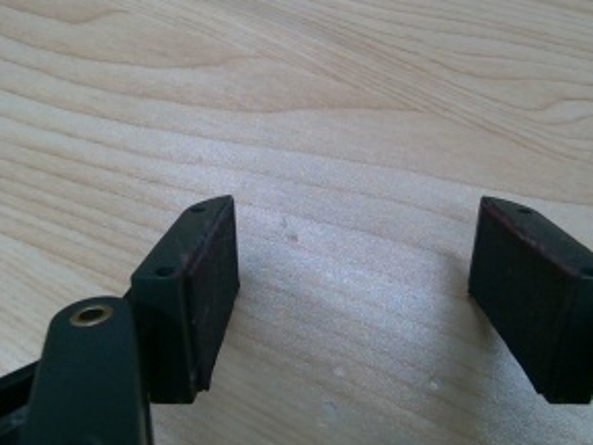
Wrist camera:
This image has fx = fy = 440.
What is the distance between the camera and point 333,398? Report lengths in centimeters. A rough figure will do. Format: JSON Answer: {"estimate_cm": 10}
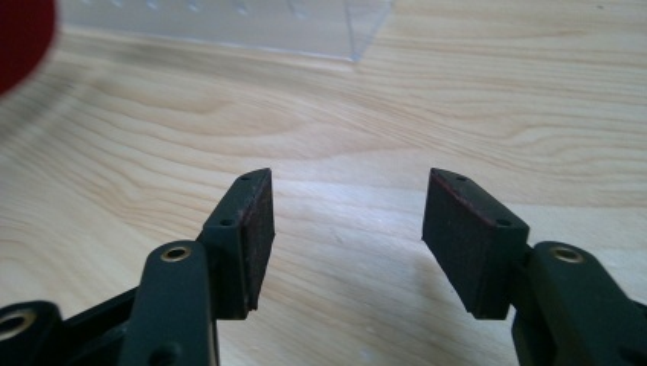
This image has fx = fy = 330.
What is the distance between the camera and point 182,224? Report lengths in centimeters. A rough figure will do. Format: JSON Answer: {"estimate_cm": 15}
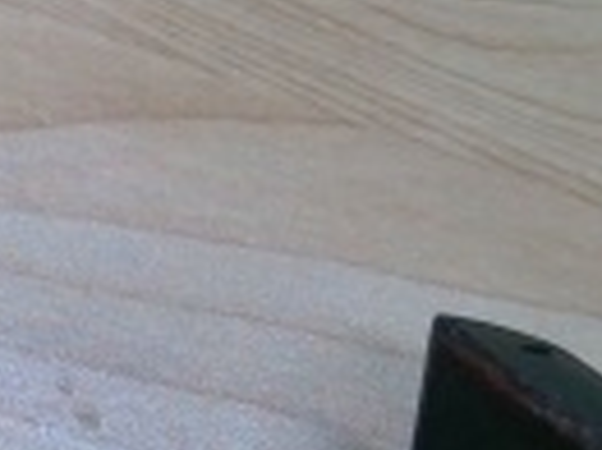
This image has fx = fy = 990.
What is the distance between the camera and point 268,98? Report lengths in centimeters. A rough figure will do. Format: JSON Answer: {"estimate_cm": 14}
